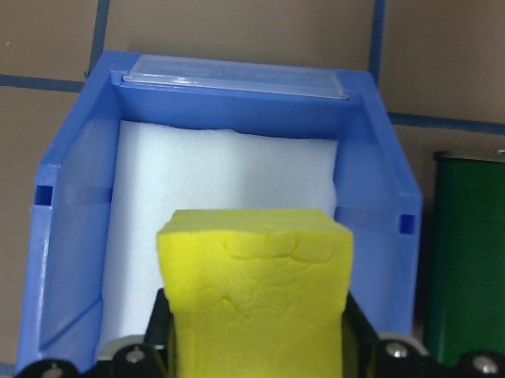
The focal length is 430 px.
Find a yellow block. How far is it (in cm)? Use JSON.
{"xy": [257, 276], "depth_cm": 13.4}
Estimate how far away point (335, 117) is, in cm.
30.9
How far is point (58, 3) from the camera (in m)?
0.367
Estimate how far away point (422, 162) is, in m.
0.357
